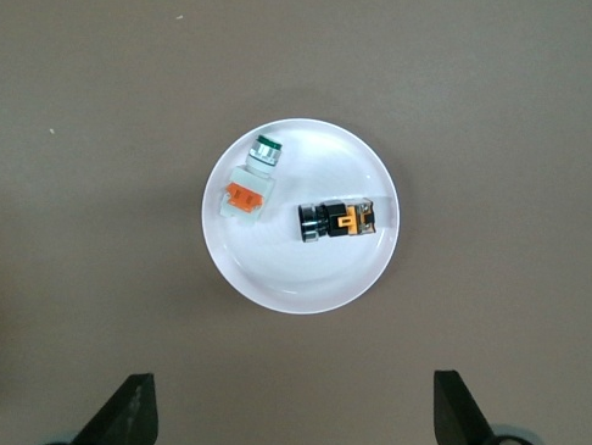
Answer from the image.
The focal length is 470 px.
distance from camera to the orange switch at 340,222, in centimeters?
41.8 centimeters
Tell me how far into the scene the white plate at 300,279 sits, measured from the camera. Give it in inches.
18.4 inches
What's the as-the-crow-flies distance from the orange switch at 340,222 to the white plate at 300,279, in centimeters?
8.3 centimeters
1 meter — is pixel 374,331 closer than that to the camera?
yes
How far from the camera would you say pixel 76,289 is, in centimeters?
49.8 centimeters
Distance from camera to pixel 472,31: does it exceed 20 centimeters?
yes
